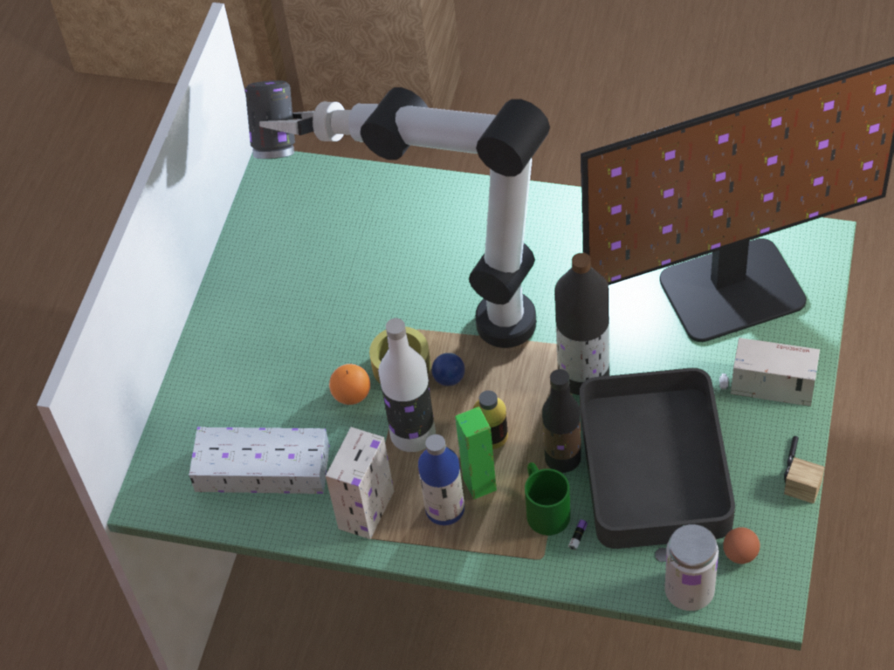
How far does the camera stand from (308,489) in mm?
2925

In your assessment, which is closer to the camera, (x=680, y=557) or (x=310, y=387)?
(x=680, y=557)

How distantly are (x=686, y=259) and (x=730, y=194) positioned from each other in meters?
0.152

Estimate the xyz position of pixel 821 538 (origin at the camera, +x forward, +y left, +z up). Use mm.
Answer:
(3587, -751, -409)

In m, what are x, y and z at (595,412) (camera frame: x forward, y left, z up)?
(2.984, -0.249, -0.129)

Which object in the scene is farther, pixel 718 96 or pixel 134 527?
pixel 718 96

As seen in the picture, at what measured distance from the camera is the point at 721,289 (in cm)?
310.8

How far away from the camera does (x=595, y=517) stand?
281.3cm

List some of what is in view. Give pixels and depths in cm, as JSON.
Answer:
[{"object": "monitor", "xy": [737, 194], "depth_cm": 290.0}]

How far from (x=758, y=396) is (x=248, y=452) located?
0.850m

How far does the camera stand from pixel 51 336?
4.040m

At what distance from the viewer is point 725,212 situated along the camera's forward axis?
9.602 feet

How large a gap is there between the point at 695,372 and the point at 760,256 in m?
0.310

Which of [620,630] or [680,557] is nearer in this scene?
[680,557]

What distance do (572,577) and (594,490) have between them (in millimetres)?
142

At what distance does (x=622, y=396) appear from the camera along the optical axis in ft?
9.839

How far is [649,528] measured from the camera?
278.6 cm

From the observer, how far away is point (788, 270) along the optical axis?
312.1 centimetres
